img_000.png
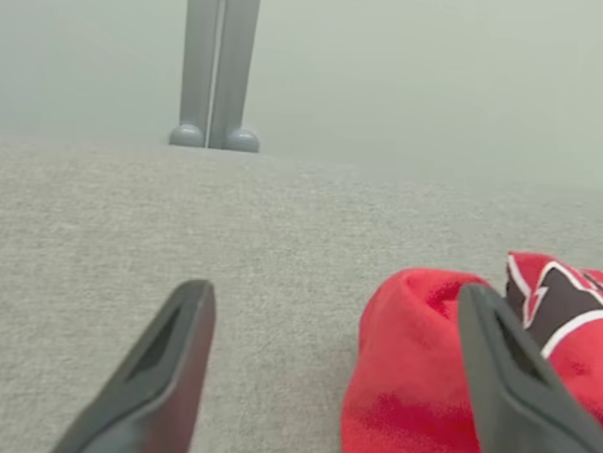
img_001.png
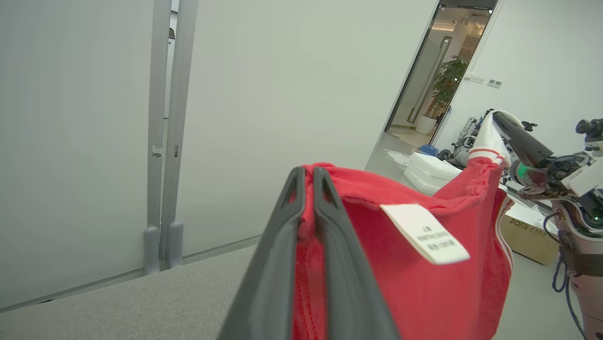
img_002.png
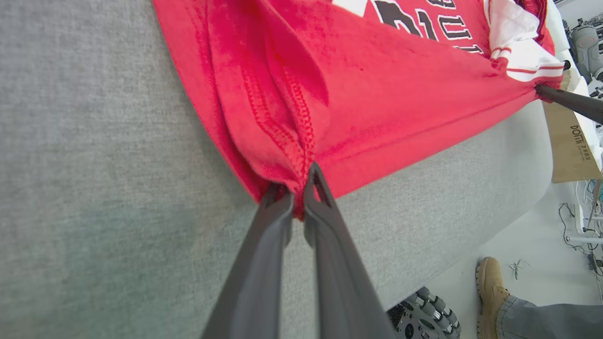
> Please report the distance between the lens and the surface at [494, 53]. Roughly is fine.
~275 mm
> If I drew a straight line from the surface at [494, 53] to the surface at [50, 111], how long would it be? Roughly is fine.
~368 mm
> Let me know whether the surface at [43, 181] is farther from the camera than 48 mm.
Yep
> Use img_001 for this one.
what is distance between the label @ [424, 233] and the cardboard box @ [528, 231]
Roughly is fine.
~2047 mm
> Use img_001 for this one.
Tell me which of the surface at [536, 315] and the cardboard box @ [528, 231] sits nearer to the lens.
The surface at [536, 315]
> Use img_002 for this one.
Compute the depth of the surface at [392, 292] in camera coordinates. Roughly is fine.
~184 mm
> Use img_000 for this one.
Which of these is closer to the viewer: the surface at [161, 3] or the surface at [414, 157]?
The surface at [161, 3]
